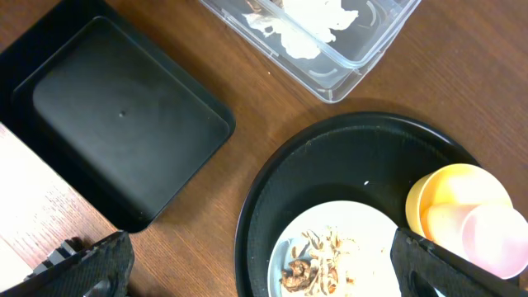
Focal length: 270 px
In the pointing direction, the distance still to close between the jaws and the yellow bowl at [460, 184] is 214 mm.
Measured from the fingertips, the plate at [358, 221] is 285 mm away.
To line the gripper up with the round black tray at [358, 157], it needs to move 128 mm right.
Along the tool axis, the round black tray sits beyond the tool tip by 253 mm.
With the gripper as reference, the yellow bowl sits to the right.
